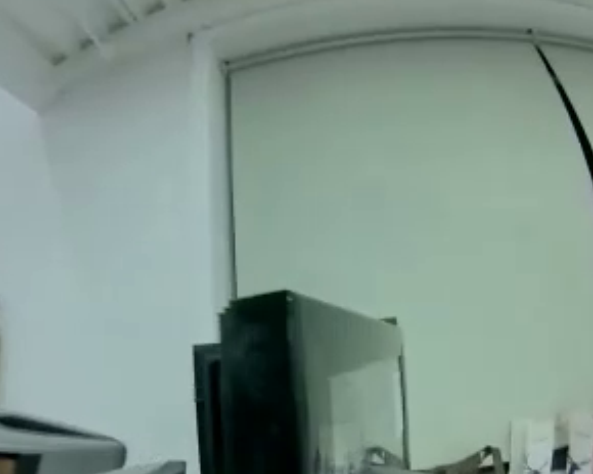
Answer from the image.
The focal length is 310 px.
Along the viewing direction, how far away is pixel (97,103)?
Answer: About 63.8 in from the camera.
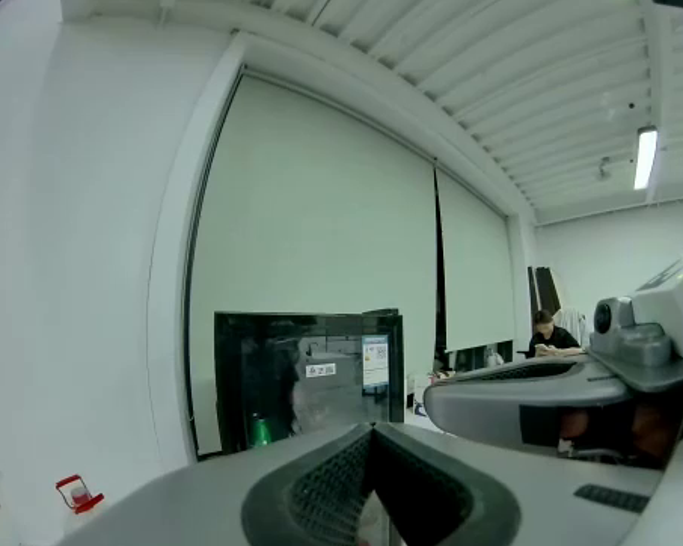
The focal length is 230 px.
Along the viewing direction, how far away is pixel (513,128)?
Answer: About 72.2 in from the camera.
